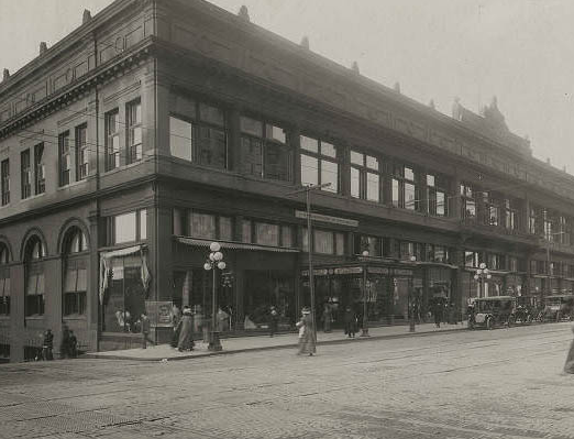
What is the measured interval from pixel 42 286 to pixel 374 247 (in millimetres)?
19379

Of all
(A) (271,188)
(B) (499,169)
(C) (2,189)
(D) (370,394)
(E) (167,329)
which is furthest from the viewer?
(B) (499,169)

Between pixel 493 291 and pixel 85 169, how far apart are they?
35.1 metres

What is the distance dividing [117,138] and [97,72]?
10.7ft

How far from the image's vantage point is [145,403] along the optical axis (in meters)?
12.7

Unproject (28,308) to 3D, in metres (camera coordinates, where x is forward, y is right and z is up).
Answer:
(38.02, -14.41, -4.95)

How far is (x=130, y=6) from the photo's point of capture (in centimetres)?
2970

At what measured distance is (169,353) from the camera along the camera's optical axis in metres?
24.7

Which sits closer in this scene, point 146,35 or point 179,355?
point 179,355

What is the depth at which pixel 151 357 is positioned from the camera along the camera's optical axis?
2373cm

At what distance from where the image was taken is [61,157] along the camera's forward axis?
116 feet

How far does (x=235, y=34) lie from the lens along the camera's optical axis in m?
32.2

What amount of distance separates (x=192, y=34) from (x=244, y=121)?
4964mm

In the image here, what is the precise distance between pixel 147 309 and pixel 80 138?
10621 millimetres

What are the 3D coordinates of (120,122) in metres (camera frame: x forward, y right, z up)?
(30.97, -7.61, 4.42)

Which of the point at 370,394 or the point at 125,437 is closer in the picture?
the point at 125,437

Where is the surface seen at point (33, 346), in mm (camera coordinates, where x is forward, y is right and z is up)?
(36961, -13688, -6820)

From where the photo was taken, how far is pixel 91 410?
39.3 feet

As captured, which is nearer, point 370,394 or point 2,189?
point 370,394

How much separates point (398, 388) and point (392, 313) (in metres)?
27.5

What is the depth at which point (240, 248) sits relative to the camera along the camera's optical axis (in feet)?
103

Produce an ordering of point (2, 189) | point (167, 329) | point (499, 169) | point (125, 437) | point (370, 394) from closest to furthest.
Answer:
point (125, 437), point (370, 394), point (167, 329), point (2, 189), point (499, 169)

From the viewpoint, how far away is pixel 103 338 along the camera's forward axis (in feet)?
102
